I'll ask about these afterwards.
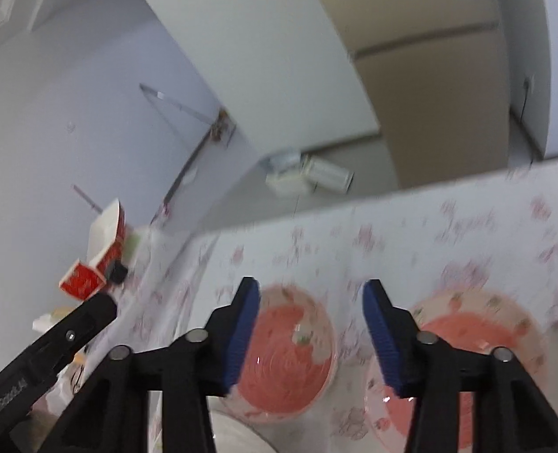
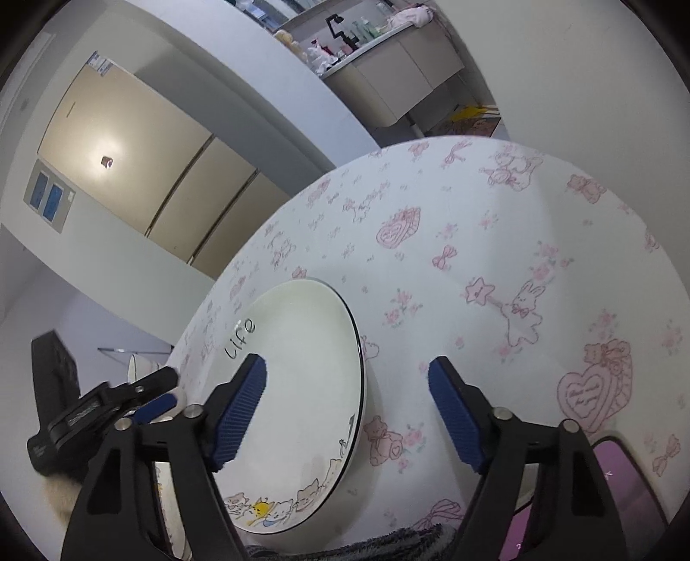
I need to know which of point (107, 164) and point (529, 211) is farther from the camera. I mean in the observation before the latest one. Point (107, 164)
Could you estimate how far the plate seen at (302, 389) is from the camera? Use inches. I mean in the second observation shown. 7.5 inches
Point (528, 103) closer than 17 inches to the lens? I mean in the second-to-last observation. No
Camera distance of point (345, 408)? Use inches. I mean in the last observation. 6.1 inches
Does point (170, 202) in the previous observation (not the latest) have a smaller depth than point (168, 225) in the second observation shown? No
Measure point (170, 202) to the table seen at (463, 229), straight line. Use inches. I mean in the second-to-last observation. 106.7 inches
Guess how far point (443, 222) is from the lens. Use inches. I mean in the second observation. 7.3 inches
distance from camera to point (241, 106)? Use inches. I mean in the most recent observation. 46.9 inches
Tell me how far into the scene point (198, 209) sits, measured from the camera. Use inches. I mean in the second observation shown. 37.4 inches
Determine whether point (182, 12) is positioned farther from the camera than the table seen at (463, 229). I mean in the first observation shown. Yes
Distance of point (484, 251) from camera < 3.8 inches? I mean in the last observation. No
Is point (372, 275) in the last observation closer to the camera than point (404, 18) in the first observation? Yes
